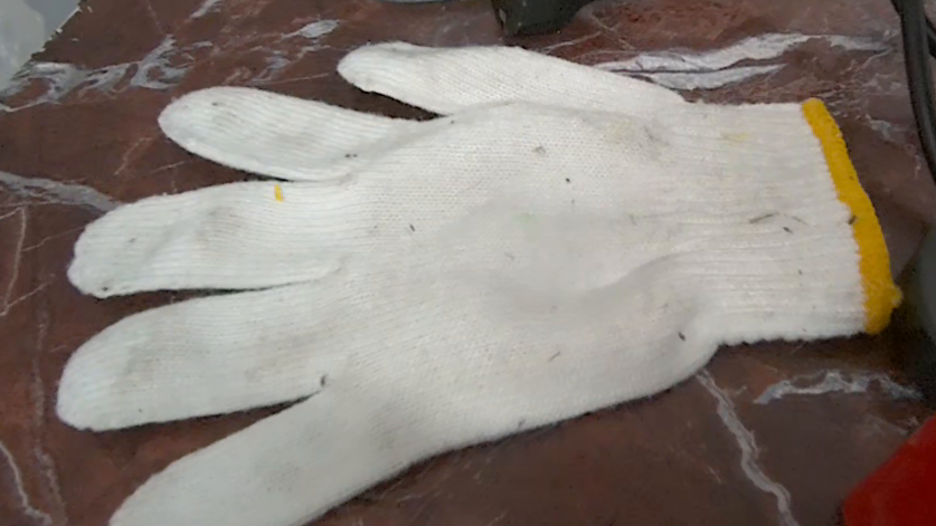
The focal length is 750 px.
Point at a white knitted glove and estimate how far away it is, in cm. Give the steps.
Position in the image: (484, 270)
Opposite edges: (64, 374), (826, 111)
Size in the image = √((826 - 64)² + (374 - 111)²) = 806 px
Physical size ≈ 21.0 cm
Distance from the camera = focal length · physical size / size in the image = 750 · 21.0 / 806 = 19.5 cm
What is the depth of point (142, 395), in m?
0.175
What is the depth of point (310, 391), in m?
0.180
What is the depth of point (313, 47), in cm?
25.7
